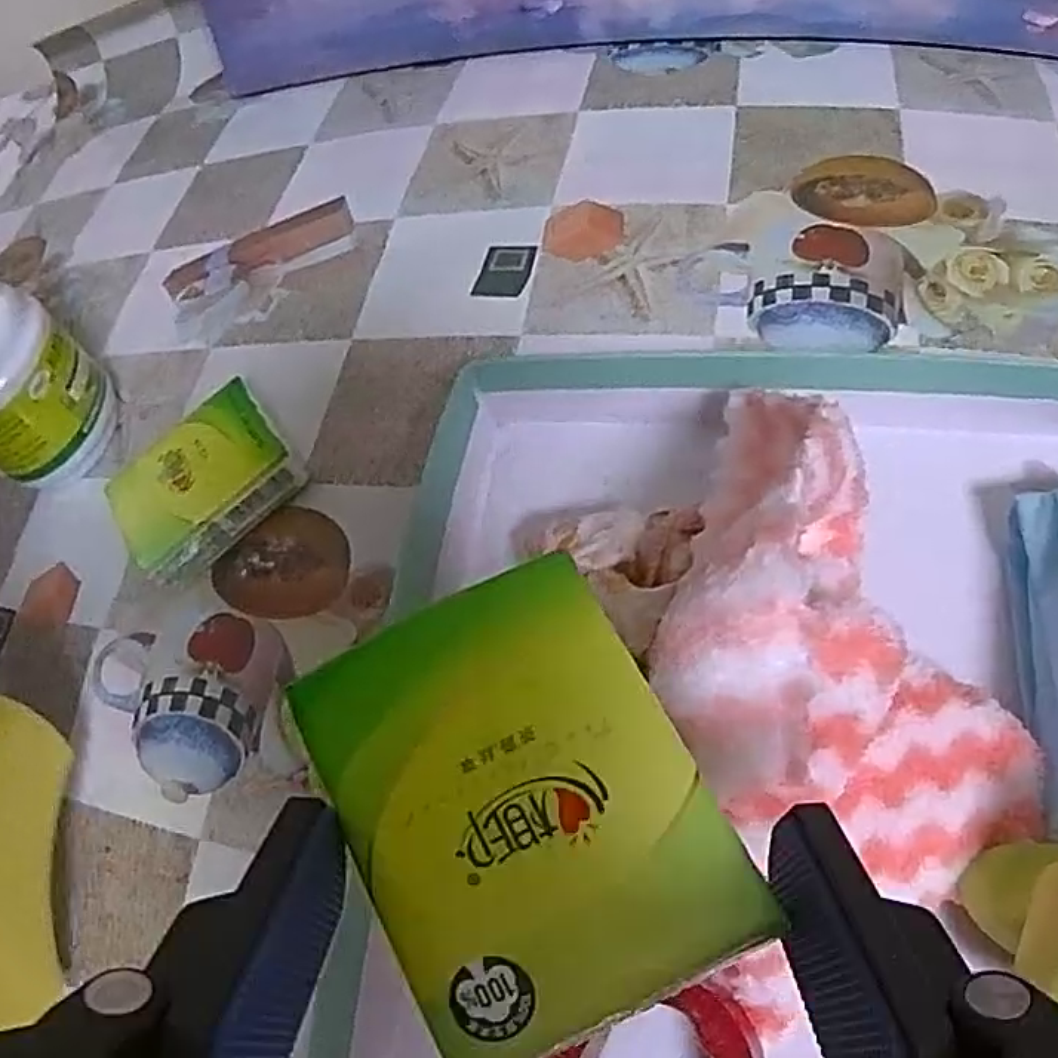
Can you estimate how wide the green tissue pack at pixel column 550, row 866 actually is?
[A] 8.3 centimetres
[B] 2.5 centimetres
[C] 4.5 centimetres
[D] 1.4 centimetres
C
What is the distance between the camera and the green tissue pack at pixel column 550, row 866?
[A] 5.2 centimetres
[B] 10.9 centimetres
[C] 7.6 centimetres
B
